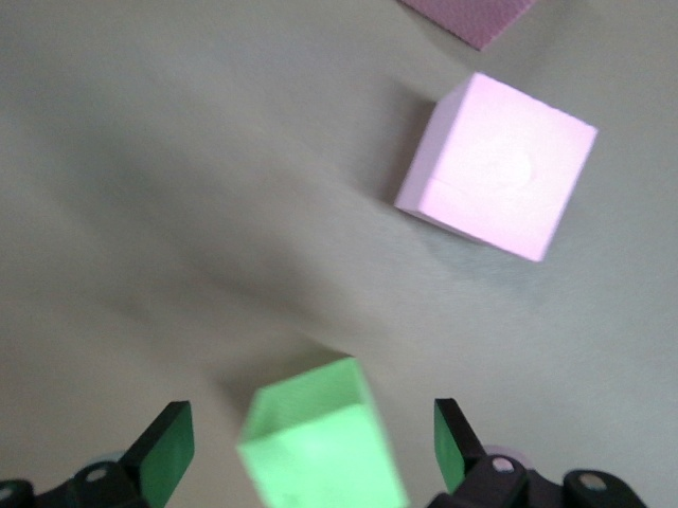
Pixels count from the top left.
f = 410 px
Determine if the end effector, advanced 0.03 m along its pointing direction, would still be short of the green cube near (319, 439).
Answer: No
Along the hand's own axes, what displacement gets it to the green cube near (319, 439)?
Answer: Right 0.001 m, down 0.024 m, forward 0.015 m
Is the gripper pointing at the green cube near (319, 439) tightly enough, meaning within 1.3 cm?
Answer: No
